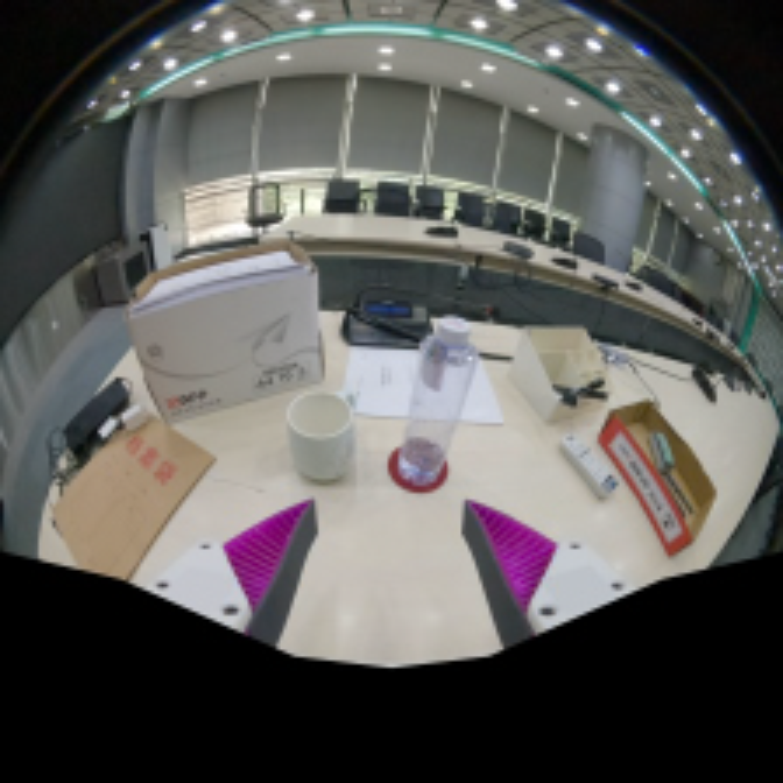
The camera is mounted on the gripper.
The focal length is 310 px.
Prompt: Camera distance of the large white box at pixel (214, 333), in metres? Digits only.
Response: 0.394

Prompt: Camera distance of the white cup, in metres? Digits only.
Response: 0.420

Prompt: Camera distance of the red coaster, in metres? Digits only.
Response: 0.424

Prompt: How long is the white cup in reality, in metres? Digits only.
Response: 0.117

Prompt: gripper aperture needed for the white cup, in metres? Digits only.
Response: 0.081

